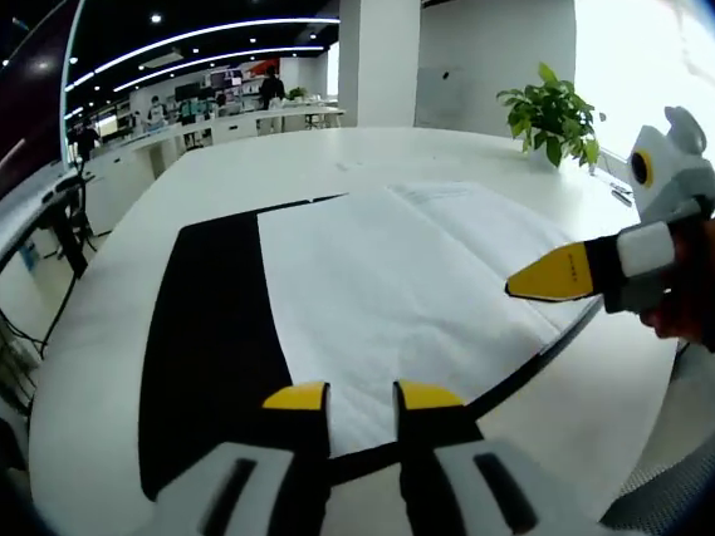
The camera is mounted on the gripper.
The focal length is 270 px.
1. Ranking the folder at (210,338) and the spot at (471,83) by distance from the camera, which comes out farther?
spot at (471,83)
2. closer one? the spot at (157,122) / the spot at (410,255)
spot at (410,255)
3. I need the depth offset of the spot at (502,166) relative to the spot at (410,195), please. I need it in cm.
25
4. What's the depth of the spot at (403,261) in this frame, in cm?
23
